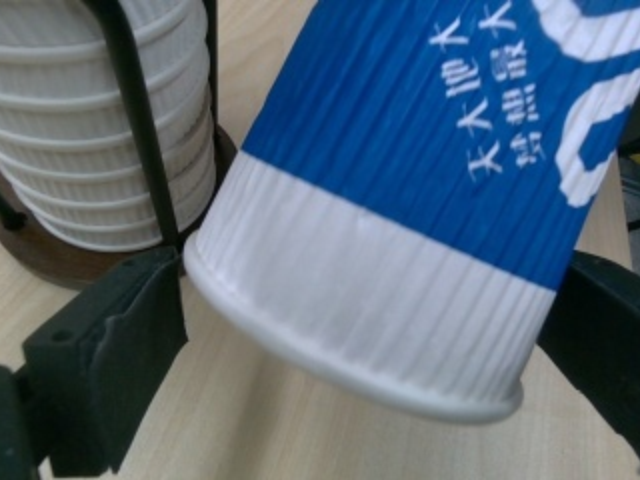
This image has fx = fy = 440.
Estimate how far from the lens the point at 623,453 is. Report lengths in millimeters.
Close to 182 millimeters.
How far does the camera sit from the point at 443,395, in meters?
0.064 meters from the camera.
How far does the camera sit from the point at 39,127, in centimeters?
The camera is 11.7 centimeters from the point at 39,127.
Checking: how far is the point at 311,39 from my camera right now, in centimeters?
Roughly 6.8 centimeters.
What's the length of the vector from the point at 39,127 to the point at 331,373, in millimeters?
Roughly 108 millimeters in a straight line.
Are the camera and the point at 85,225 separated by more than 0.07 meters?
yes
